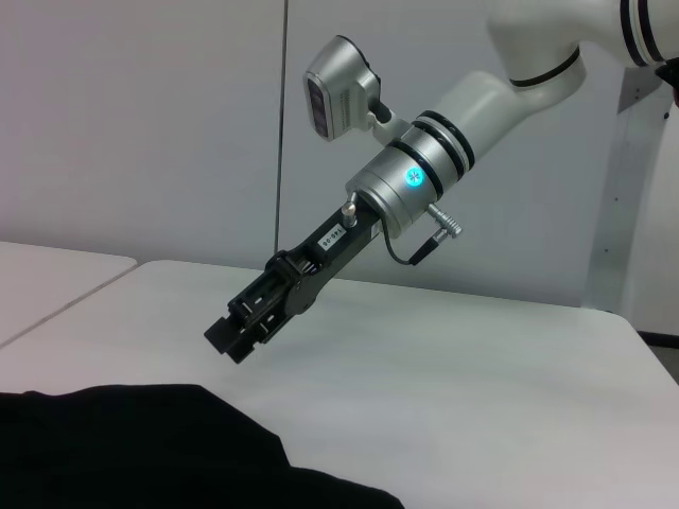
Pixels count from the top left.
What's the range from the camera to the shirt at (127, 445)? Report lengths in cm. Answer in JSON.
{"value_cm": 40.5}

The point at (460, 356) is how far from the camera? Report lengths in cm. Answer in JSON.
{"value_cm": 59.7}

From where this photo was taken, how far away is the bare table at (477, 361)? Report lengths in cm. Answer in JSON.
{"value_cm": 58.9}

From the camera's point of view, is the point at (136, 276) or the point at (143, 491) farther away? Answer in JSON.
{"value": "point at (136, 276)"}

